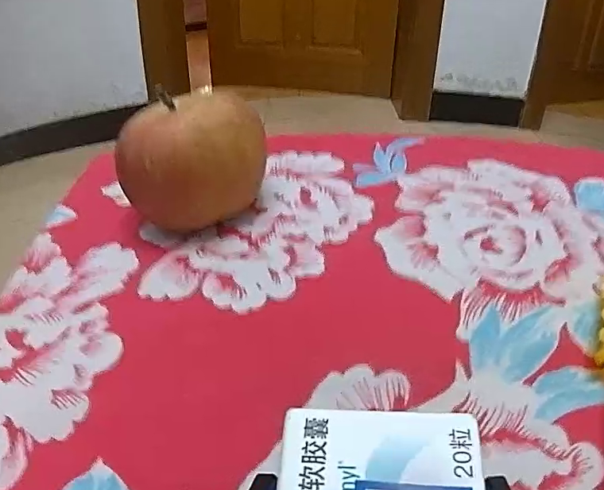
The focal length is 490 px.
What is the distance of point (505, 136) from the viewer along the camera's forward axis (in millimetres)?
1631

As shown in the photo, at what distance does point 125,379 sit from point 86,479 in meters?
0.041

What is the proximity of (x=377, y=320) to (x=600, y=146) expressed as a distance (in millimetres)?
1900

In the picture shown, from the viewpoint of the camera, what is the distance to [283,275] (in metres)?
0.203

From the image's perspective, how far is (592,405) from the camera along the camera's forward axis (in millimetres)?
141

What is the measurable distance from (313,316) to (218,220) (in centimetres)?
7.3

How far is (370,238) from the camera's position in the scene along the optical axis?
0.222 m

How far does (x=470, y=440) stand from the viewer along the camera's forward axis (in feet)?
0.347

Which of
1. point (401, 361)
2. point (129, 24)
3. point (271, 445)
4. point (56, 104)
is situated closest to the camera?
point (271, 445)

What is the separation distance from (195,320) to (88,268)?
0.237 feet

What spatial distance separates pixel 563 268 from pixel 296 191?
0.138 meters

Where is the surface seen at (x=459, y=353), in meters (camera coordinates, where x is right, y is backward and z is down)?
(0.056, -0.164, 0.038)

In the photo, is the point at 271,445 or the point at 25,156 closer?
the point at 271,445

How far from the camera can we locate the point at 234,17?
6.114ft

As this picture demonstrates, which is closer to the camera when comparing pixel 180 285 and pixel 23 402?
pixel 23 402

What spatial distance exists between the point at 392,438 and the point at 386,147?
221mm

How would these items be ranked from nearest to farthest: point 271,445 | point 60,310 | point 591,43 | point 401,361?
point 271,445
point 401,361
point 60,310
point 591,43

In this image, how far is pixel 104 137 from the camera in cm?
169.7

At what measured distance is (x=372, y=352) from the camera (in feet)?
0.548

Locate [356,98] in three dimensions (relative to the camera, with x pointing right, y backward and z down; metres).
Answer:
(0.193, -1.867, -0.582)

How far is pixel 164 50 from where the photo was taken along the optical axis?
1545mm

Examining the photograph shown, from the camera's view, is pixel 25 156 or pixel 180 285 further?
pixel 25 156

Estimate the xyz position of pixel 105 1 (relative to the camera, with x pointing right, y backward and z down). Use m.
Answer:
(-0.672, -1.397, -0.838)
